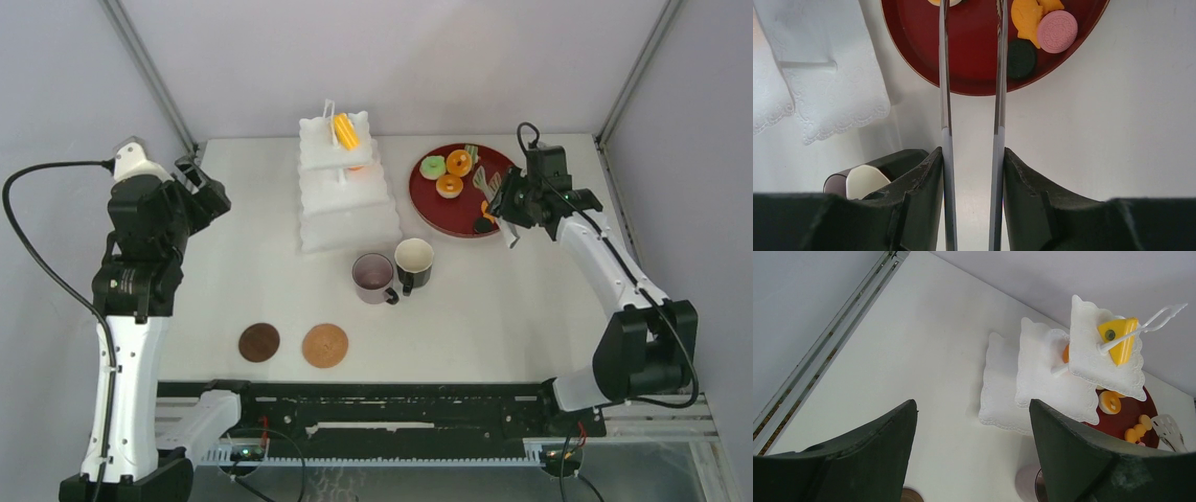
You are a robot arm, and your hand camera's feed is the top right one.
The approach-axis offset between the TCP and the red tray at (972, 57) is 186 millimetres.
